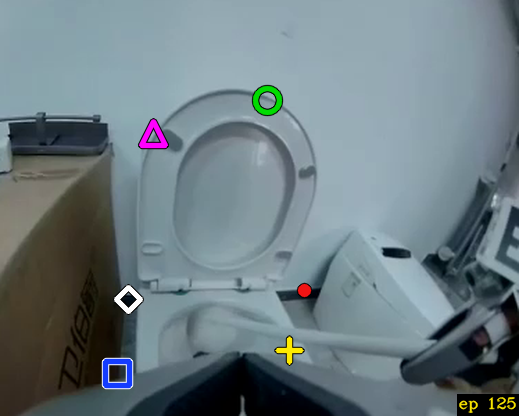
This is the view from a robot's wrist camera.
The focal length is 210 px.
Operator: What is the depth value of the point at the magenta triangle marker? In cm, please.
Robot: 31.2
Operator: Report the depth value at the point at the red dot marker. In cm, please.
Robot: 108.5
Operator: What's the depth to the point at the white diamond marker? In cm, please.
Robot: 68.8
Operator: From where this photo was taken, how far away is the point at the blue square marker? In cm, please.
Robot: 44.0
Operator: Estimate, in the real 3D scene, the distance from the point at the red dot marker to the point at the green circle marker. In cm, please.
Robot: 98.9
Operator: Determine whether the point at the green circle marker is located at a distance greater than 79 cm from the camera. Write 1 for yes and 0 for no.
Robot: 0
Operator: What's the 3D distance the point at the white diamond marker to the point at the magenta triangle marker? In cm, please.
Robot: 70.5
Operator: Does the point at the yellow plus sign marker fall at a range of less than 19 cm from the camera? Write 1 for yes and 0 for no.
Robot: 0
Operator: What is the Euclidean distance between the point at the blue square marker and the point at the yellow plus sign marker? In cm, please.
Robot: 56.2
